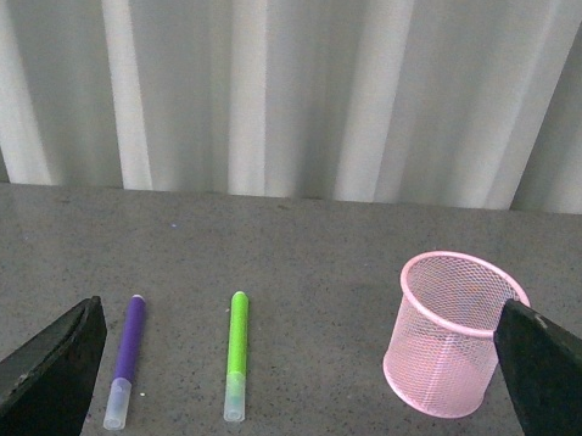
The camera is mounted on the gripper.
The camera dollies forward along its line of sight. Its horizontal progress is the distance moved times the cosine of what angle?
about 31 deg

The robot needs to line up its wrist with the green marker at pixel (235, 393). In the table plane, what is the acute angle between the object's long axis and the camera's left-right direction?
about 87 deg

